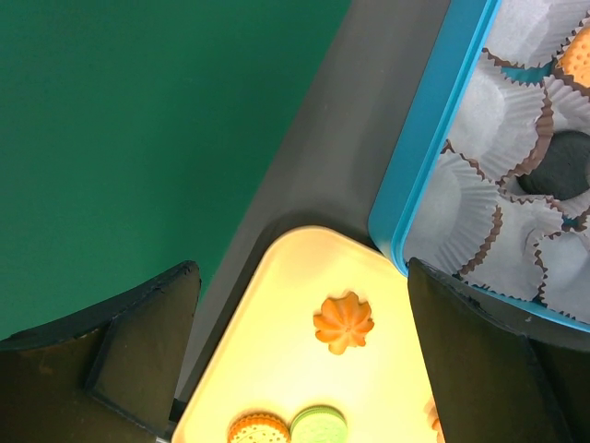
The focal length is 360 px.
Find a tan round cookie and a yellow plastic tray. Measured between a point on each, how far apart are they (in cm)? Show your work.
Tan round cookie: at (256, 428), depth ≈ 26.6 cm
Yellow plastic tray: at (271, 366), depth ≈ 26.4 cm
Offset in the image plane ≈ 4.9 cm
Depth offset = 26.6 - 26.4 = 0.2 cm
Straight-line distance = sqrt(offset in the image plane^2 + depth offset^2) = sqrt(4.9^2 + 0.2^2) = 4.9 cm
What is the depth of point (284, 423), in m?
0.277
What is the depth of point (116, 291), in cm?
22.3
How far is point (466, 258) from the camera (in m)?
0.227
